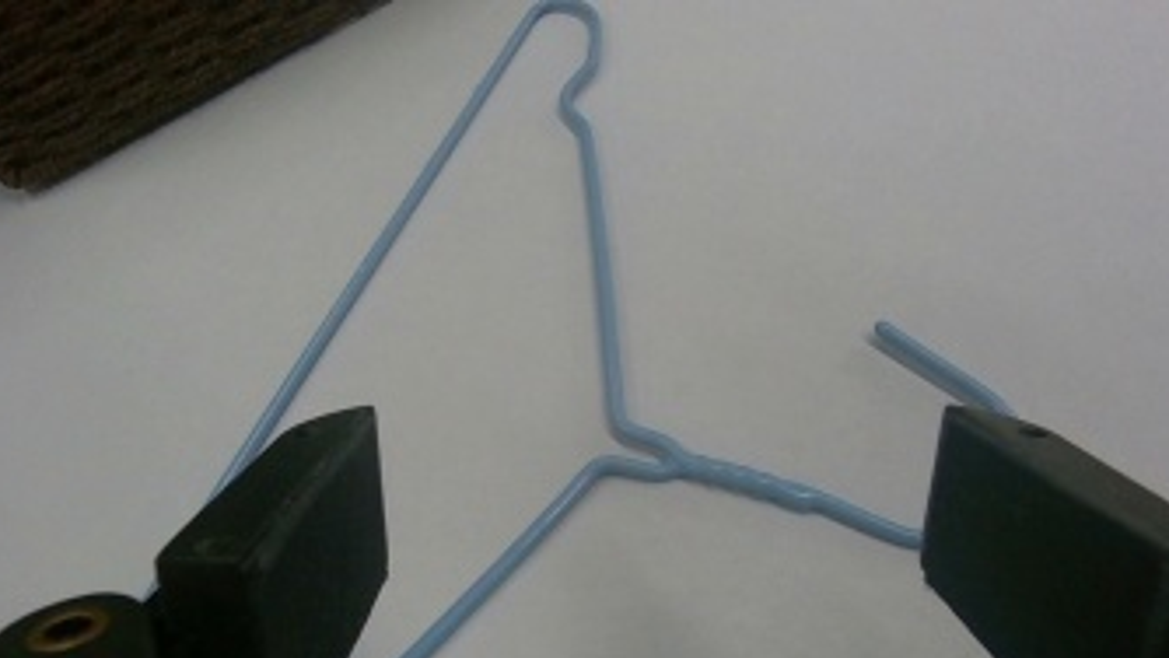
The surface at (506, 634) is 0.0 inches above the table.
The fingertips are 3.0 inches off the table.
